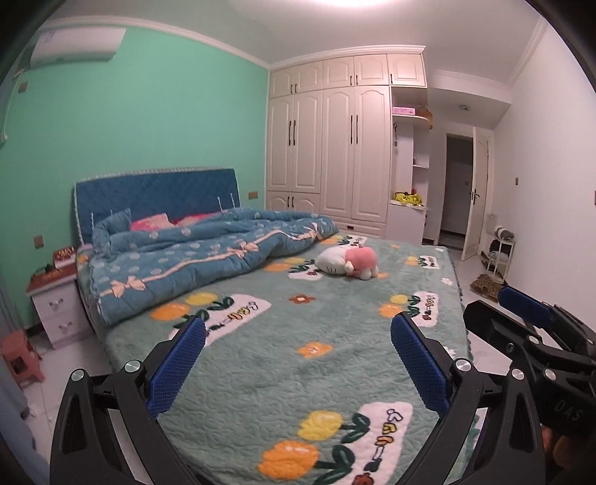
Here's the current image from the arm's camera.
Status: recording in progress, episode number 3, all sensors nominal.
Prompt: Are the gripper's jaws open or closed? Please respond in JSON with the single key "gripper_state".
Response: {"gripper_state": "open"}

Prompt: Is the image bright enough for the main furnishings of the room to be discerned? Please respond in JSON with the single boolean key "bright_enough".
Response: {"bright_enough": true}

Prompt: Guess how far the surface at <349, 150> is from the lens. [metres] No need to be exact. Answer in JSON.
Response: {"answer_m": 2.3}

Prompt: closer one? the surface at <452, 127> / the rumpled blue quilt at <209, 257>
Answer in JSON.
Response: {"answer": "rumpled blue quilt at <209, 257>"}

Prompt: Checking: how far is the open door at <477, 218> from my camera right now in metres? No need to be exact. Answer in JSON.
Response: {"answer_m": 2.7}

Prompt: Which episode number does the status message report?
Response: The status message reports episode number 3.

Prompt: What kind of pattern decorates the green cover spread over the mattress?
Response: The green cover is decorated with orange and yellow flowers with dark green leaves, along with patches of lettering.

